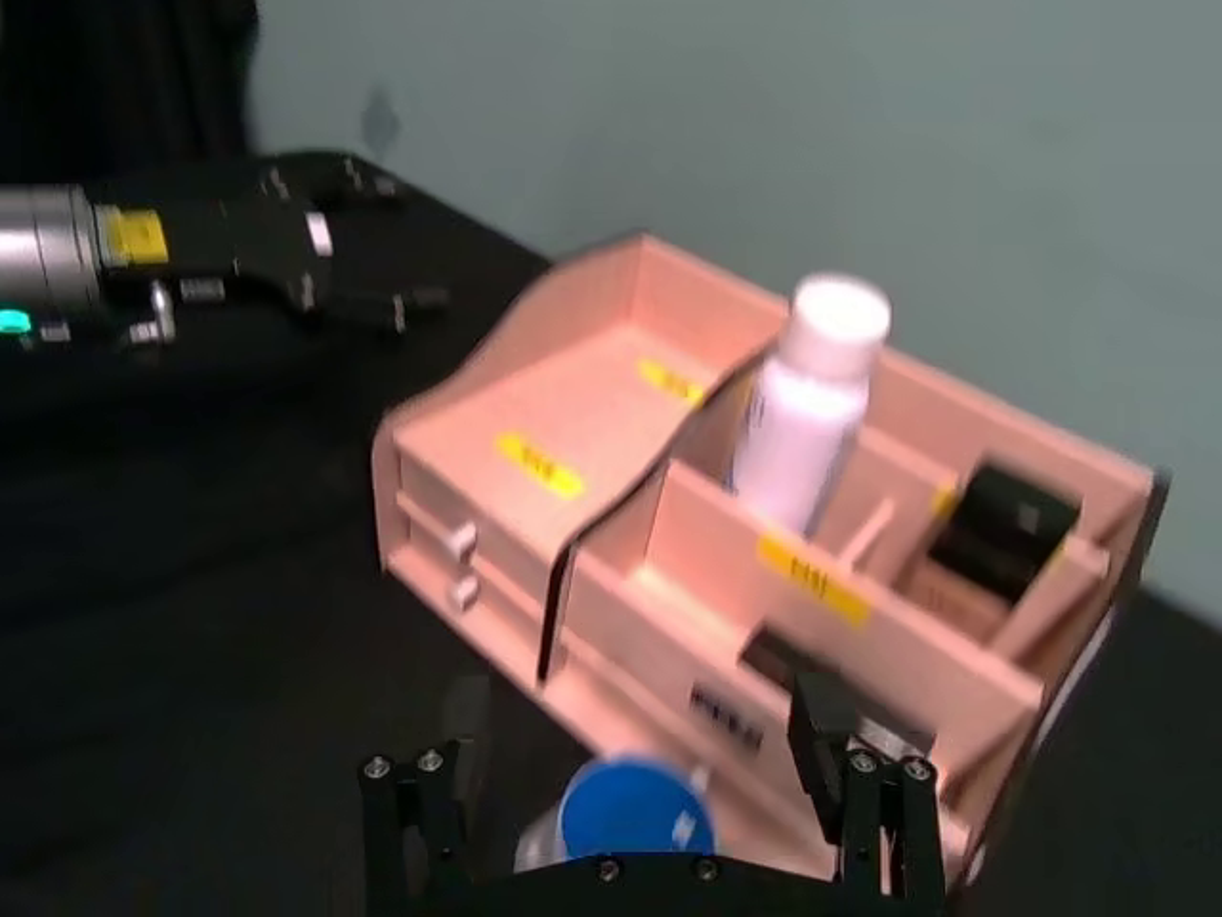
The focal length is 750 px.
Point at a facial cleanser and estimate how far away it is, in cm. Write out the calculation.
Pixel: (812, 402)
Opposite edges: (759, 514), (860, 281)
Size in the image = sqrt((860 - 759)^2 + (514 - 281)^2) = 254 px
True size ≈ 9.7 cm
Depth = focal length * true size / size in the image = 750 * 9.7 / 254 = 28.6 cm
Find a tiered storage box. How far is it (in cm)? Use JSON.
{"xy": [575, 430], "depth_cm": 36.1}
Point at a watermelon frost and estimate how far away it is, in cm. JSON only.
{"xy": [615, 816], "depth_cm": 24.9}
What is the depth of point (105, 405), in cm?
45.1
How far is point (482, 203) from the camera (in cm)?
73.5
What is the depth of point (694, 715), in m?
0.281
